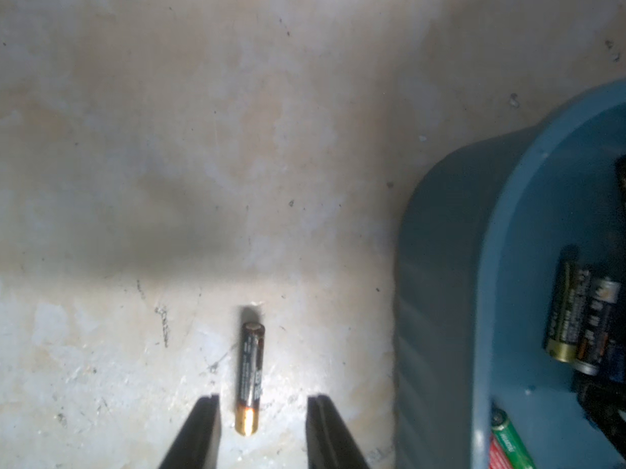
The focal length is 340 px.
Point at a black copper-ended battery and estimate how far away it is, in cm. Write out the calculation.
Location: (251, 331)
Endpoints: (245, 435), (254, 321)
Apparent span = sqrt((254 - 245)^2 + (435 - 321)^2) = 114 px
Actual span ≈ 4.5 cm
Distance from the camera = focal length * actual span / apparent span = 340 * 4.5 / 114 = 13.4 cm
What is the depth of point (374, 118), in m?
0.144
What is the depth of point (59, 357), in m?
0.137
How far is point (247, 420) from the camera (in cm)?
14.1
